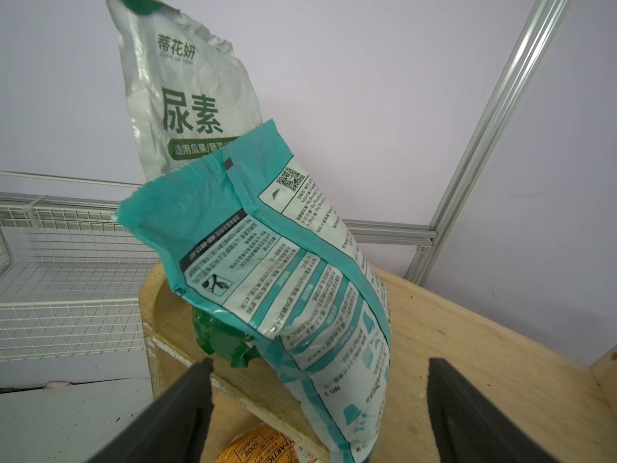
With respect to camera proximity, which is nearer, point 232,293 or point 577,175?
point 232,293

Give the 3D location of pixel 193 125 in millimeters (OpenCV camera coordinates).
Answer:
(-71, -61, 162)

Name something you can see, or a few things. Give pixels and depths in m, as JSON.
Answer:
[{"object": "taller pale bag", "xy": [191, 112], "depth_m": 0.160}, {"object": "teal-and-white fertilizer bag", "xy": [291, 280], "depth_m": 0.140}]

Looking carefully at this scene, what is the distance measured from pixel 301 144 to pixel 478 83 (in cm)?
30.0

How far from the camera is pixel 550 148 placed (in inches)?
14.01

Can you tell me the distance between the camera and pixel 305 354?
0.430 feet

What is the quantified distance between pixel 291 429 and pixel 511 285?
15.99 inches

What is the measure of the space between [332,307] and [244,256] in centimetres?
5.5

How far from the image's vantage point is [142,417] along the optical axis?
7.1 centimetres

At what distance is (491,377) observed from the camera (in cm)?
23.0

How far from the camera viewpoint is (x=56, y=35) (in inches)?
10.97

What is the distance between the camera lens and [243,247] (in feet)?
0.49

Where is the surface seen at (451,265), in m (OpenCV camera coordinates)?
(0.294, 0.065, 0.522)

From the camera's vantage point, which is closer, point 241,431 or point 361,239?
point 241,431

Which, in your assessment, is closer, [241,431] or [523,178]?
[241,431]

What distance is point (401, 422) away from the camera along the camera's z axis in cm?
18.5

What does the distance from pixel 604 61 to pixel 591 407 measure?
37.1 centimetres

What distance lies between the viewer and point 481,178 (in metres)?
0.46
